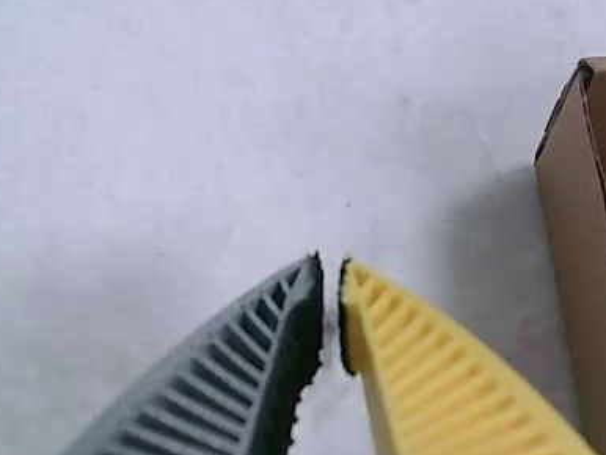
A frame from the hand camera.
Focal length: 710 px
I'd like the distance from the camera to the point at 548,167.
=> 19.3 centimeters
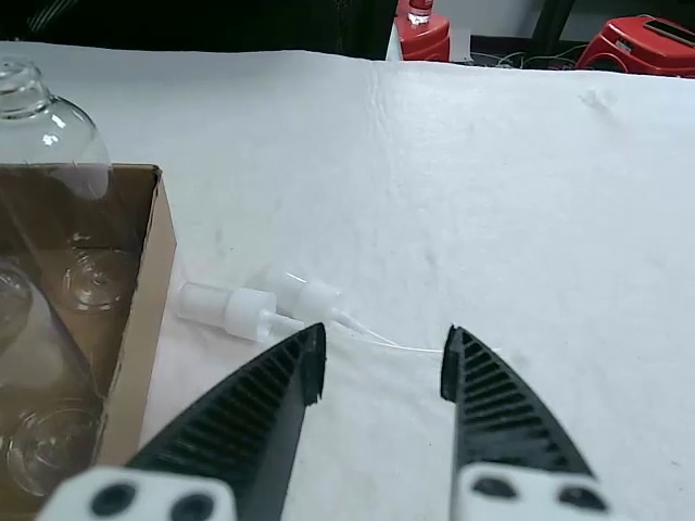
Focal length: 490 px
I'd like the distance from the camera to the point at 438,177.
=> 34.9 centimeters
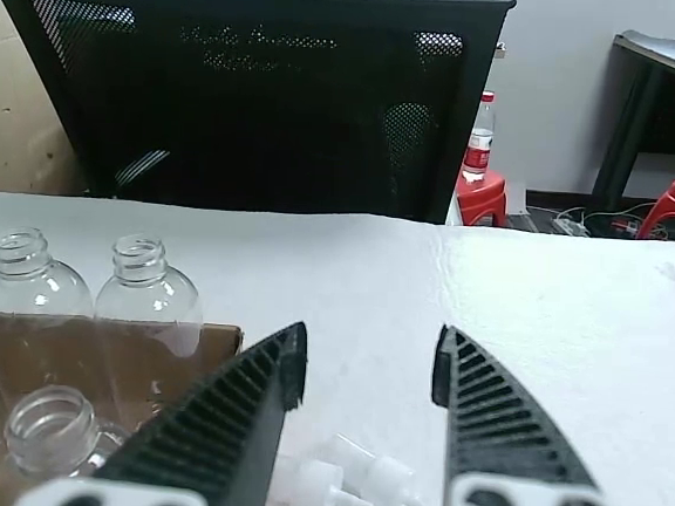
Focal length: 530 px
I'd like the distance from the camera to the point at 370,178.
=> 63.5 centimeters
